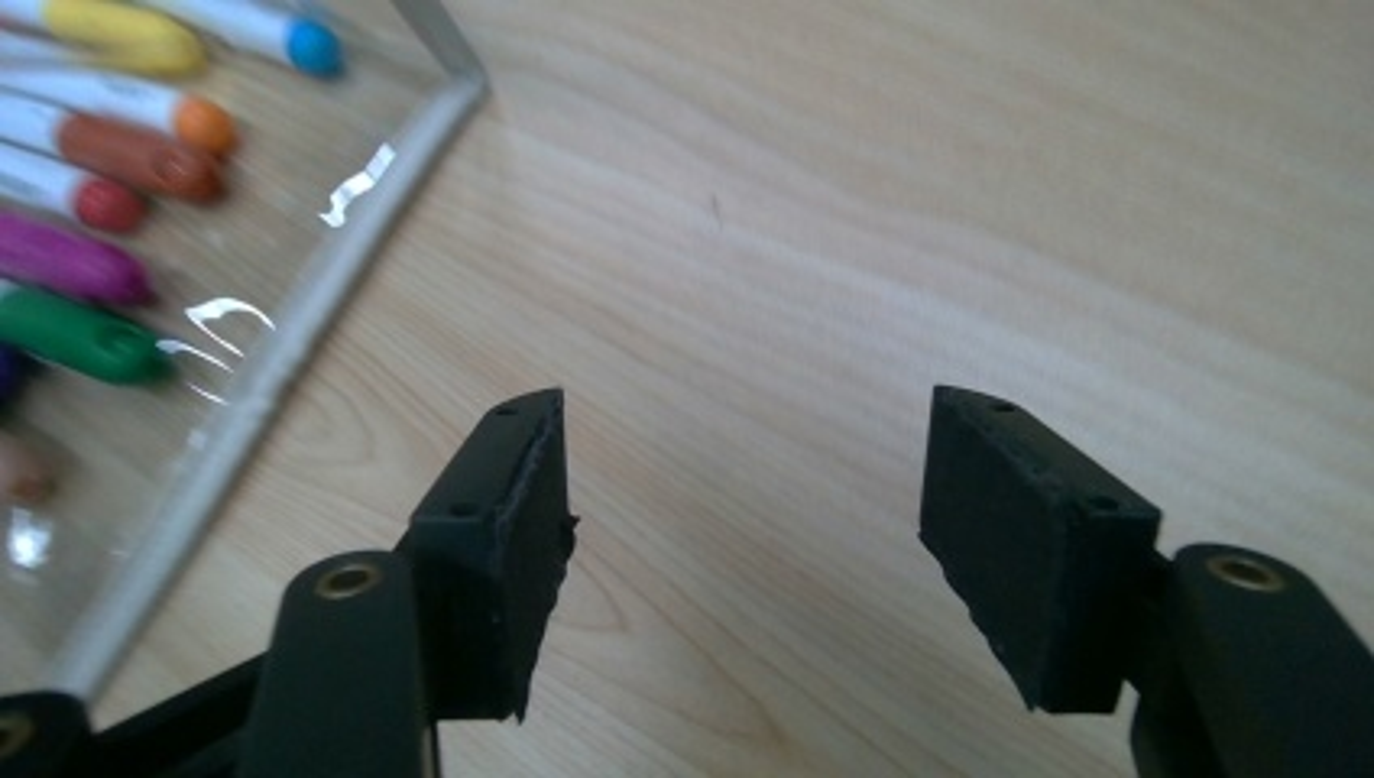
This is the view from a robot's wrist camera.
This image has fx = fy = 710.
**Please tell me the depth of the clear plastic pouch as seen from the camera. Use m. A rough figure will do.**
about 0.19 m

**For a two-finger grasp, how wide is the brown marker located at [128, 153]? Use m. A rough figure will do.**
about 0.02 m

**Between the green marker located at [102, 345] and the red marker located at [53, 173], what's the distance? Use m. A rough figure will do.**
about 0.06 m

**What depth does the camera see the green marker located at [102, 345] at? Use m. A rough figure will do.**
about 0.17 m

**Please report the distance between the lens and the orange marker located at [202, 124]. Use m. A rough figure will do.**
about 0.20 m

